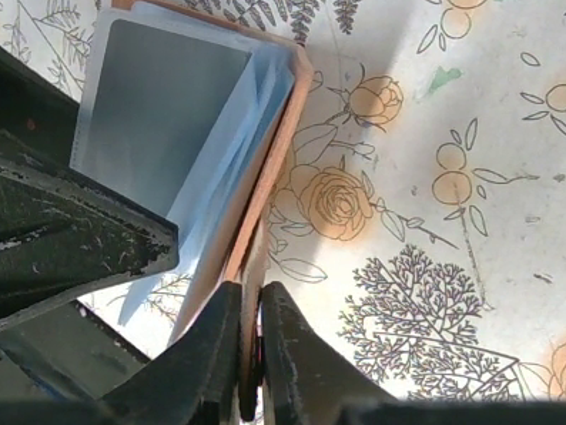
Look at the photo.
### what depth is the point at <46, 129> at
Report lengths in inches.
Roughly 8.2 in.

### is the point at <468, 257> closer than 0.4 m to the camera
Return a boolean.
True

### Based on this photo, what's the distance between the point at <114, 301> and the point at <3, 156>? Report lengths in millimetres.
Roughly 160 mm.

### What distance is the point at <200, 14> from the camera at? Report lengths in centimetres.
Roughly 23.6 cm.

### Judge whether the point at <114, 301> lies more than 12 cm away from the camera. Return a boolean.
True

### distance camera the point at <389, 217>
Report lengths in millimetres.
Roughly 216 mm.

